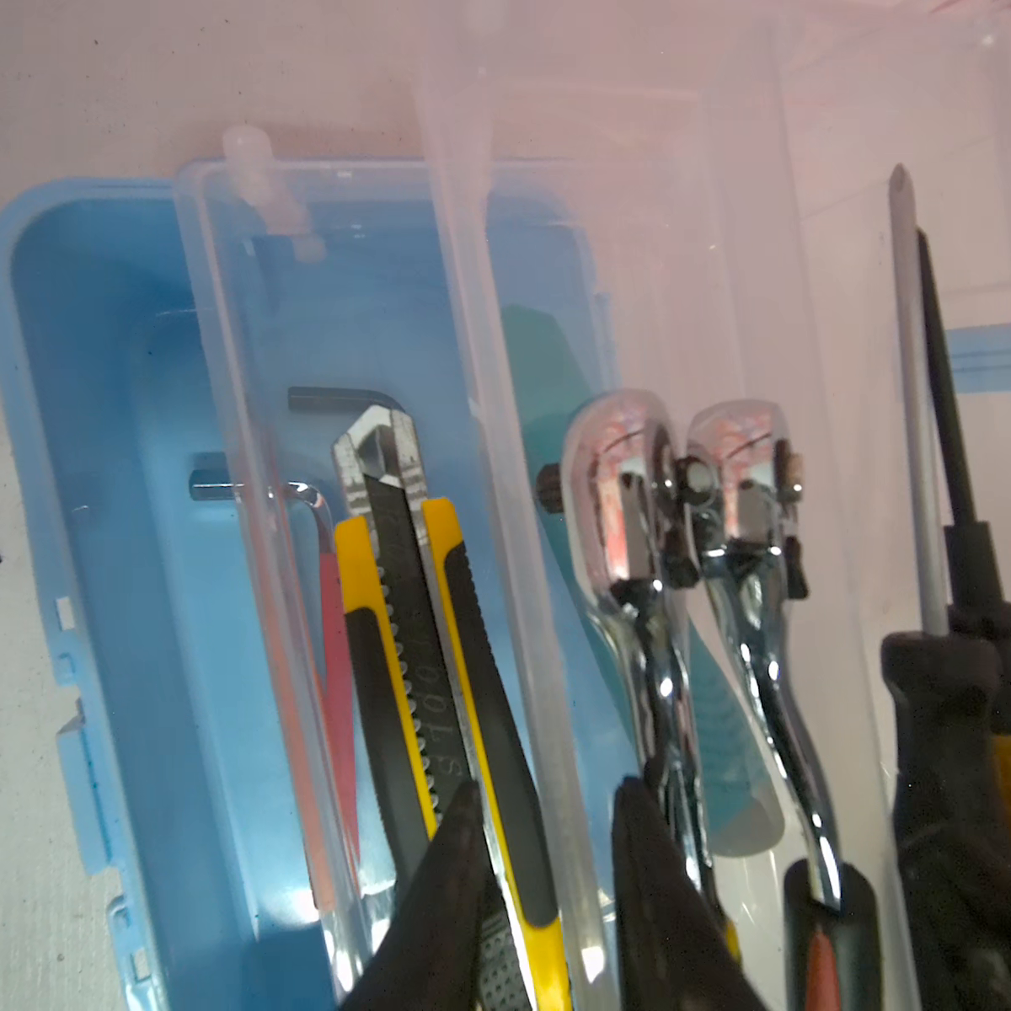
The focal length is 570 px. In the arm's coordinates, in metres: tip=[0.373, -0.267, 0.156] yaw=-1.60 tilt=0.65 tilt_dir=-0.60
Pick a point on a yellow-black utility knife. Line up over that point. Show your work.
Yellow-black utility knife: at (431, 700)
Going straight down, the gripper lands at: (537, 823)
Gap right in the picture ≈ -0.010 m
Gap up in the picture ≈ 0.013 m
Picture right, in the arm's axes = (cos(yaw), sin(yaw)) = (cos(-1.60), sin(-1.60)) = (-0.029, -1.000)
Picture up, in the arm's axes = (-sin(yaw), cos(yaw)) = (1.000, -0.029)
Move = gap right × picture right + gap up × picture up = -0.010 × (-0.029, -1.000) + 0.013 × (1.000, -0.029) = (0.013, 0.010) m
Target = tip + move = (0.373, -0.267) + (0.013, 0.010) = (0.386, -0.257) m
Length of the move = √(0.013² + 0.010²) = 0.016 m
Lined up before moving (within 0.02 m)? 0.016 < 0.02, so yes
